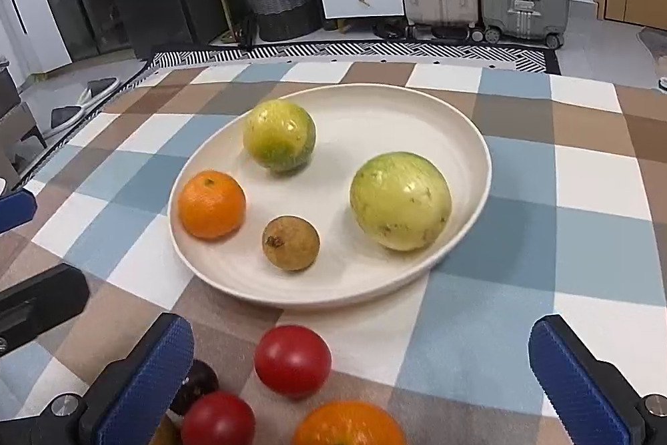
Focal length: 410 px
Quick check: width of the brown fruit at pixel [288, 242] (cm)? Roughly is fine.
3 cm

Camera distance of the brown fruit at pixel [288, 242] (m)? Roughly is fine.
0.20 m

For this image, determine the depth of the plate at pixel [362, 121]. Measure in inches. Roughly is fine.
12 in

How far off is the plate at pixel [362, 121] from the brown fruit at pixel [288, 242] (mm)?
139 mm

